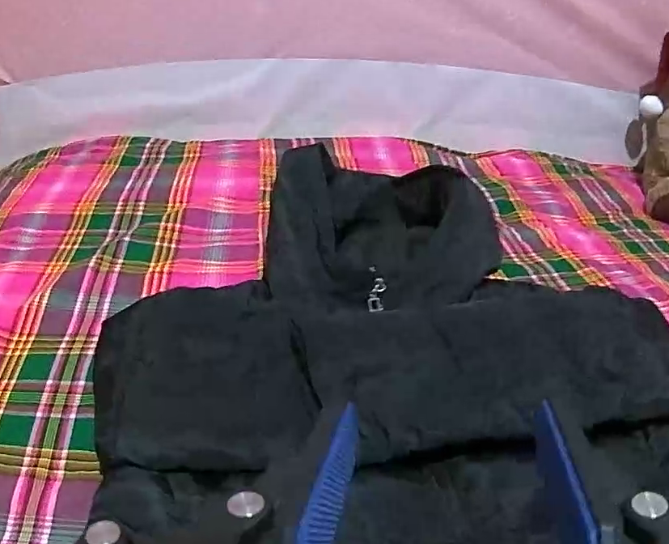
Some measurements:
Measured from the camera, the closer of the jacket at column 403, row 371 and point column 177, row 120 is the jacket at column 403, row 371.
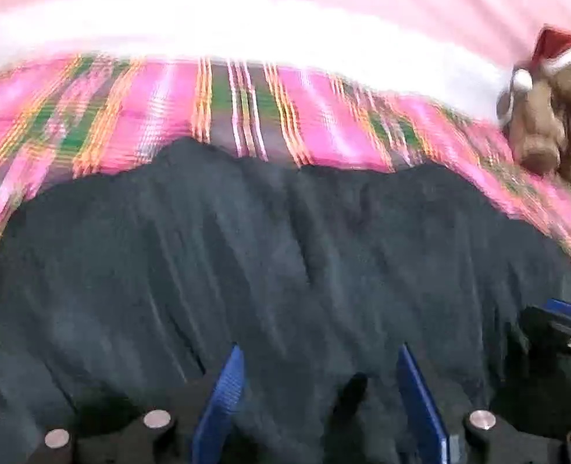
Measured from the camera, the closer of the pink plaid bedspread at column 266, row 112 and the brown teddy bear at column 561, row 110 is the pink plaid bedspread.
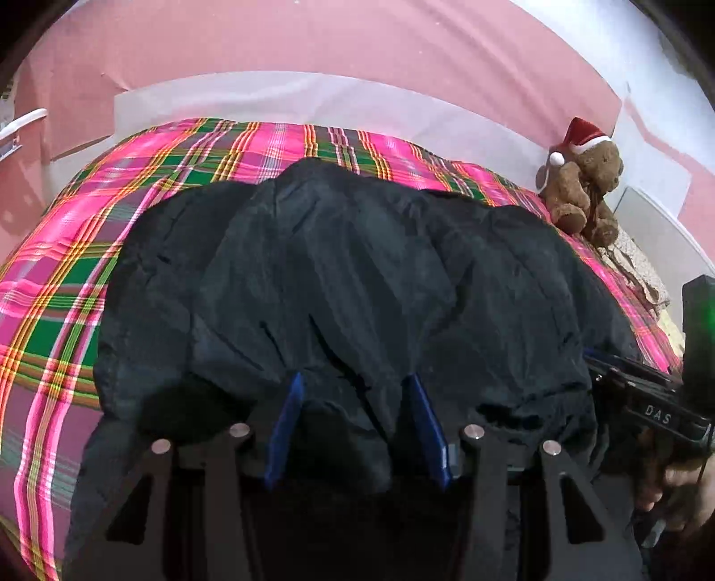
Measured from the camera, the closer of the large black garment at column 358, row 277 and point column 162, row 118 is the large black garment at column 358, row 277.
